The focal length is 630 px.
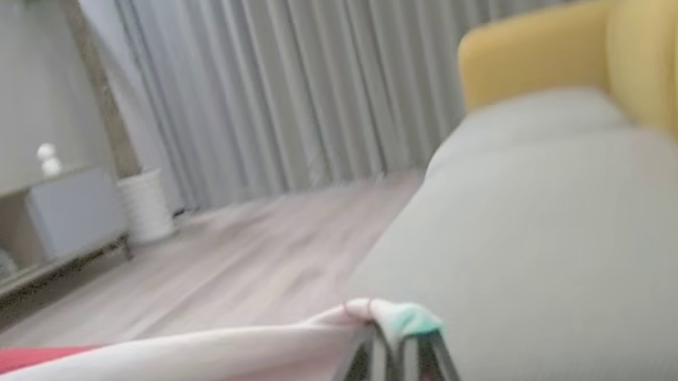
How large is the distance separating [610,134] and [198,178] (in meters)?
3.148

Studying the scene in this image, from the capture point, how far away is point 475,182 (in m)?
1.166

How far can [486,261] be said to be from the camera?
71.8cm

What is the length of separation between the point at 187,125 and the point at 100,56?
0.712m

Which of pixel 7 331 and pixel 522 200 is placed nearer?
pixel 522 200

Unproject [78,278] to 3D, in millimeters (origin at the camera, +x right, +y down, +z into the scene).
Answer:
(-1219, 417, 3035)

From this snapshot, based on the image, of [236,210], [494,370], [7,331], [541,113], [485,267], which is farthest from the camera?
[236,210]

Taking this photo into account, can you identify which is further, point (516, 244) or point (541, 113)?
point (541, 113)

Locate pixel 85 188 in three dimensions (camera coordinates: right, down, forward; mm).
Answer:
(-1130, 1, 2950)

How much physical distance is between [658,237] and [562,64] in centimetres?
207.6

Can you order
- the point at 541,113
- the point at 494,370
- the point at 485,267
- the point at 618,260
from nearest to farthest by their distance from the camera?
the point at 494,370 → the point at 618,260 → the point at 485,267 → the point at 541,113

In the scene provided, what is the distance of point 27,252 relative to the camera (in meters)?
2.730

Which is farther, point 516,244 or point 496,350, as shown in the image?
point 516,244

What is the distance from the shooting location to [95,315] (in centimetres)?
235.7

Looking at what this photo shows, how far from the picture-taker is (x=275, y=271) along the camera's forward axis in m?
2.316

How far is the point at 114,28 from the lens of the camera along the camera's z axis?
13.107 feet

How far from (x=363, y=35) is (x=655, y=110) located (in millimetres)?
2319

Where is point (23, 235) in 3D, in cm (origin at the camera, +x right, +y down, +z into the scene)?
(-130.4, 19.6, 272.0)

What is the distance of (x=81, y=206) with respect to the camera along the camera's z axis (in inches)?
114.10

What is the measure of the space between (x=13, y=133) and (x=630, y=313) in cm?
315.7

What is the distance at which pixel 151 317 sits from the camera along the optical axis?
7.032ft

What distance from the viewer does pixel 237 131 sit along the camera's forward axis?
13.126ft

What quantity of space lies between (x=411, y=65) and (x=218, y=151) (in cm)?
130.5
